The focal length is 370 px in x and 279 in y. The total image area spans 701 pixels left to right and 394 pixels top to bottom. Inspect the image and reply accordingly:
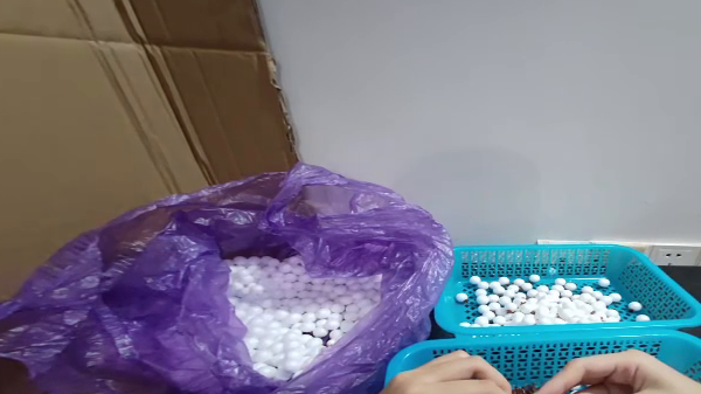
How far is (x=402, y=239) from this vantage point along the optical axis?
38.0 centimetres

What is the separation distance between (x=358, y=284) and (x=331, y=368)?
0.639ft

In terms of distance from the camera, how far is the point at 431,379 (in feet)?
0.635

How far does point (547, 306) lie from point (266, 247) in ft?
1.156

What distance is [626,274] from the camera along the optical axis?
0.405 metres

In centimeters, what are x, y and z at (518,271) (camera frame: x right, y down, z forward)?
(22.3, 13.1, 46.7)

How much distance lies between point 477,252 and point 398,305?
22.1cm

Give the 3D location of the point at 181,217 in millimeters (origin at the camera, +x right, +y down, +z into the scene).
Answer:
(-154, 32, 442)

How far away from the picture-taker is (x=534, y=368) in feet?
0.901

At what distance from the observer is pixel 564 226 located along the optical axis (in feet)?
1.615

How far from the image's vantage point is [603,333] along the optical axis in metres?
0.275

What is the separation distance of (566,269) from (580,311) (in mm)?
136

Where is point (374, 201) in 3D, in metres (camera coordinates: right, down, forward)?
(0.030, 0.007, 0.495)

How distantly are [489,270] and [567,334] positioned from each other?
19.1 centimetres

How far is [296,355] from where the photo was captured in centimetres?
34.8

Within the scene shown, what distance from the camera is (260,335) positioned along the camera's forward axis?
15.84 inches

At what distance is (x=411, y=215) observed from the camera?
0.395 meters
